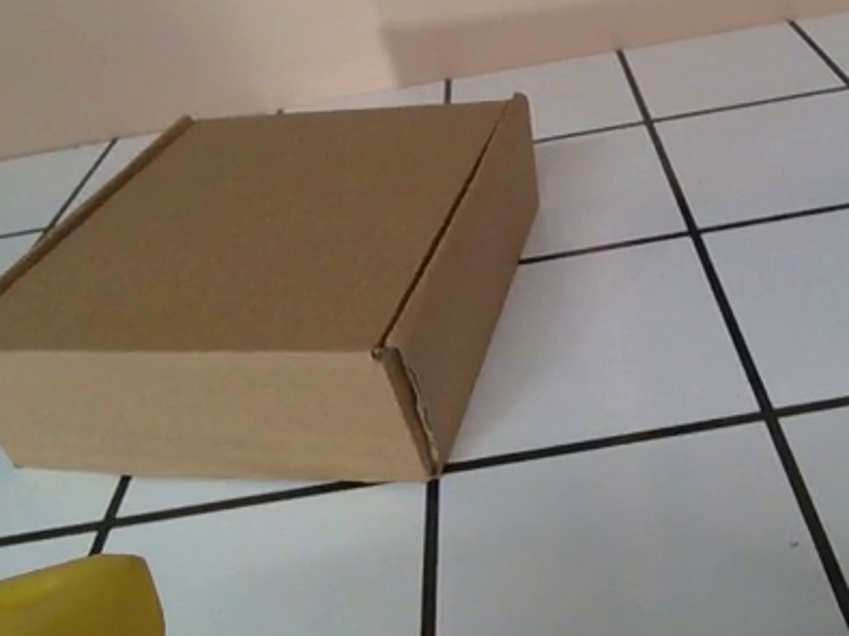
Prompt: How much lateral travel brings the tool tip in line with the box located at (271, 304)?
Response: Roughly 8.2 centimeters to the left for the box located at (271, 304).

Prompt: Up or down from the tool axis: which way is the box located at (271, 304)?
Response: For pointing at the box located at (271, 304), the required vertical shift in gripper coordinates is down.

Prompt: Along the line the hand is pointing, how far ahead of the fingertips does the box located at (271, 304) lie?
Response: 14.5 centimeters or so.

